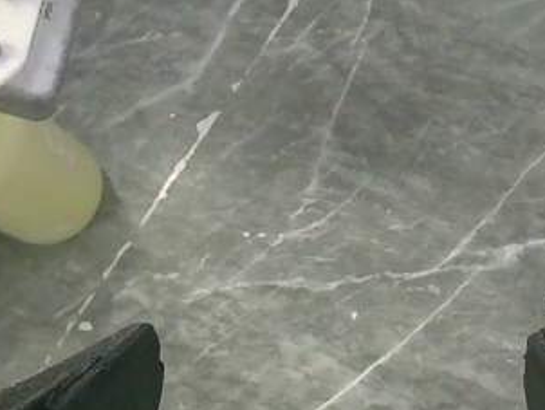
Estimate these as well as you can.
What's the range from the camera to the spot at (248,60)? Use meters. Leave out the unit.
0.544
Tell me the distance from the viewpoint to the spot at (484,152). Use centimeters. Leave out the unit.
48.0
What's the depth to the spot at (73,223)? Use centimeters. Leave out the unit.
48.7
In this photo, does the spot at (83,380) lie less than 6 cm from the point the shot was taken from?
nope
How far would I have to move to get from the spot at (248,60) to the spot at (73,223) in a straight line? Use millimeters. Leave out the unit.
173
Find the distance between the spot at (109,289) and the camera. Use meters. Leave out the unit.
0.491
